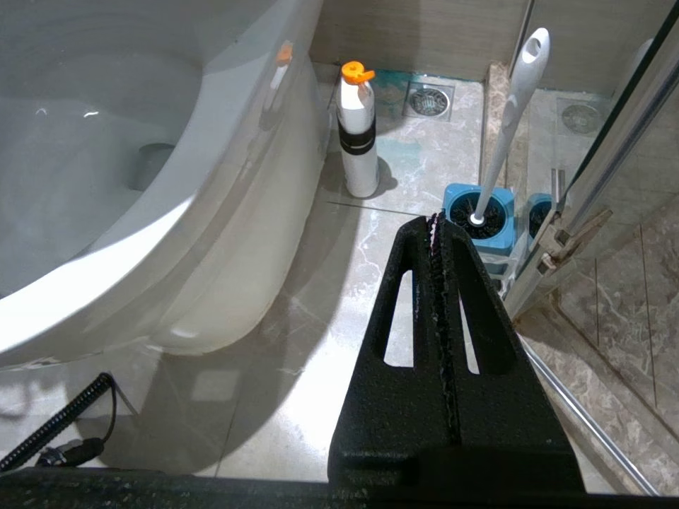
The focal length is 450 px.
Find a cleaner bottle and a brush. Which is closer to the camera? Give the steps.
Cleaner bottle: pixel (358, 134), depth ≈ 68.7 cm
Brush: pixel (511, 119), depth ≈ 45.9 cm
Comparison: 45.9 < 68.7
Closer: brush
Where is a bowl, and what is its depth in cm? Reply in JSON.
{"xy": [71, 177], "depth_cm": 55.3}
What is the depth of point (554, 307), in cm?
71.1
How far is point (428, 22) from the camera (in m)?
0.865
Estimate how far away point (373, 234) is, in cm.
80.4
